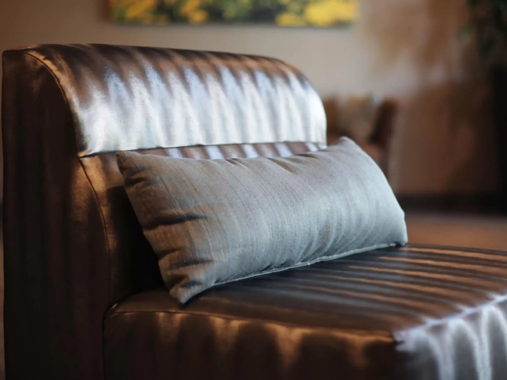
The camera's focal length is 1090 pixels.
Q1. What's the range from the camera to the gray throw pillow @ [259, 212]?
A1. 1.89 m

Q2. Is the point at [182, 247] nearer the camera than the point at [9, 11], or is it the reverse?
A2. the point at [182, 247]

Q3. Give the depth of the point at [199, 274] relative to the camera.
A3. 1.79 m

Q4. How far into the scene is the point at [97, 67], counting from the camera?
A4. 1.97 m

Q5. Please estimate how far the point at [182, 247] lies from the gray throw pillow @ [259, 212].
A5. 0.16 m

